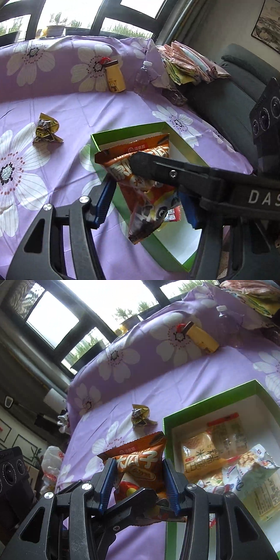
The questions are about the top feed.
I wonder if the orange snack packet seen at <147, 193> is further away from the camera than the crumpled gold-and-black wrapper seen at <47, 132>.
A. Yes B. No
B
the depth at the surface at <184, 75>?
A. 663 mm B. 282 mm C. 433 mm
A
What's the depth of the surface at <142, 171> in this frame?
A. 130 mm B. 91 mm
B
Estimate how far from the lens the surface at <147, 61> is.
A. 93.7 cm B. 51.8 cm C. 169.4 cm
B
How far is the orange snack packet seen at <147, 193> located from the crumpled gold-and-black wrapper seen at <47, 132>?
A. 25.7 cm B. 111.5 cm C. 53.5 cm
A
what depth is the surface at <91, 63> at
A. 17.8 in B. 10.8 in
A
